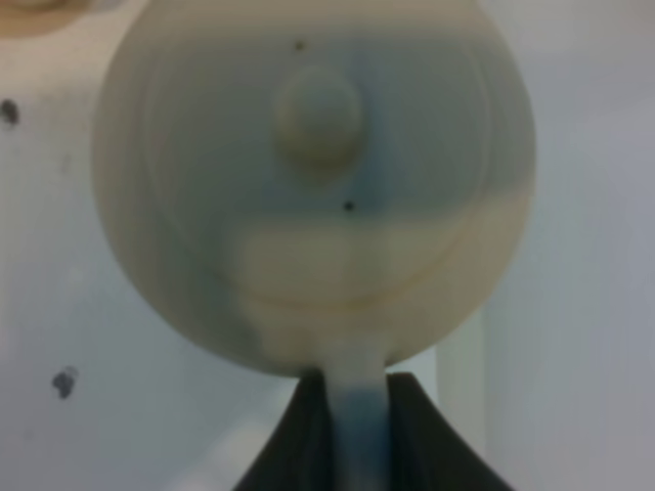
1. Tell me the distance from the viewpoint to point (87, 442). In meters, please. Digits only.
0.20
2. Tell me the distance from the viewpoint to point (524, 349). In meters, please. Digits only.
0.34
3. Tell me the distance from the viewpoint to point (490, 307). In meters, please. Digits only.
0.35
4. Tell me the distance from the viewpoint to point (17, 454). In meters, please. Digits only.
0.18
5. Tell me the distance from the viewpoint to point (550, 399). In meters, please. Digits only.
0.33
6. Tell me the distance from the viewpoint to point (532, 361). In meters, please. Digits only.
0.34
